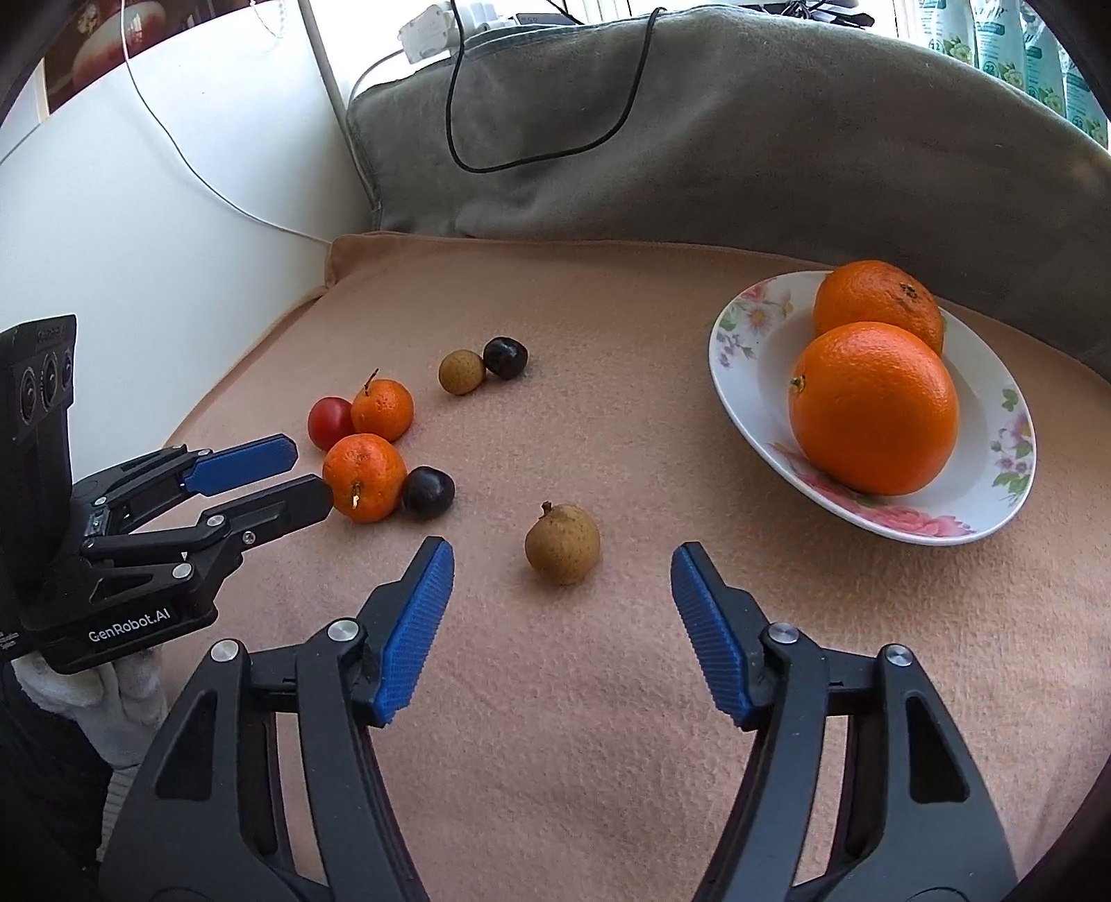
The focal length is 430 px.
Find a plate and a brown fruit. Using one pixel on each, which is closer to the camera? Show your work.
Plate: pixel (757, 339), depth ≈ 19.8 cm
Brown fruit: pixel (561, 543), depth ≈ 14.4 cm
Compare the depths: 14.4 < 19.8
Answer: brown fruit
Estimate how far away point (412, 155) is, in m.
0.34
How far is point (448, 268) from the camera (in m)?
0.37
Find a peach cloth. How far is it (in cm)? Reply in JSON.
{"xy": [561, 759], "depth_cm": 10.9}
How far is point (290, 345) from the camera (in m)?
0.35
